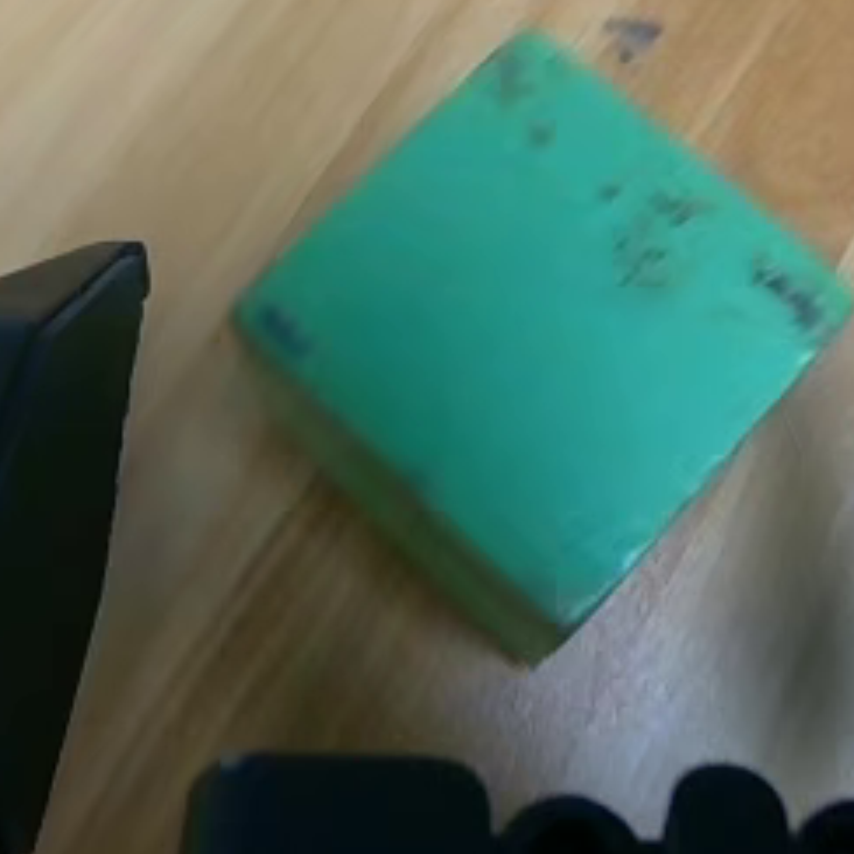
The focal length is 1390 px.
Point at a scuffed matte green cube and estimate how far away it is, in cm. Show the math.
Pixel: (544, 330)
Edges: (375, 165), (701, 491)
Size in the image = √((701 − 375)² + (491 − 165)²) = 461 px
Actual size ≈ 4.0 cm
Distance from the camera = focal length × actual size / size in the image = 1390 × 4.0 / 461 = 12.1 cm
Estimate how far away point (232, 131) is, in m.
0.17
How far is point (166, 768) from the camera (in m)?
0.14
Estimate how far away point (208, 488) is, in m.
0.15
